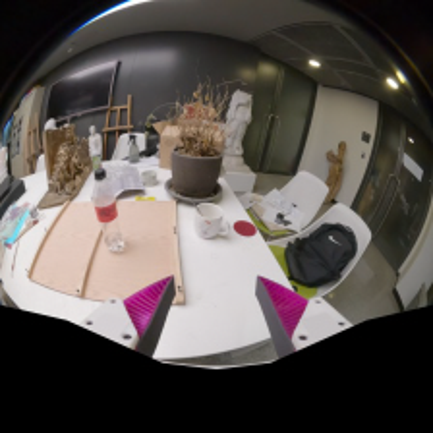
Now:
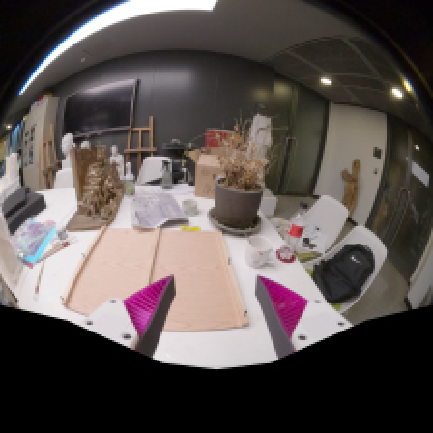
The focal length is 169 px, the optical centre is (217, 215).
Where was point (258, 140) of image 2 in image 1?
[236, 116]
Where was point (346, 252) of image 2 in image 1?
[324, 231]
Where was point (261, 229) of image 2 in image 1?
[222, 199]
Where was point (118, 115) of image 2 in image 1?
[99, 96]
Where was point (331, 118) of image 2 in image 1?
[318, 100]
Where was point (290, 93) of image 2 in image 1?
[276, 73]
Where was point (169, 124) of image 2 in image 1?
[147, 102]
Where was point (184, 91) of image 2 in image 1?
[164, 70]
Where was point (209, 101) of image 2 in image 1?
[189, 78]
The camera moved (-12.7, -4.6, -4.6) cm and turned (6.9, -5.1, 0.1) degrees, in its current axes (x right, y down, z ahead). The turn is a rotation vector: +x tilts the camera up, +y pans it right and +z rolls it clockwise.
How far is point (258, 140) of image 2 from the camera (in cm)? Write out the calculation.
In image 1: (236, 116)
Lens distortion: too large to triangulate
Estimated depth ≈ 220.3 cm
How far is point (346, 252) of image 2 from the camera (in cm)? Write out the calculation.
In image 1: (324, 231)
Lens distortion: too large to triangulate
Estimated depth ≈ 82.7 cm
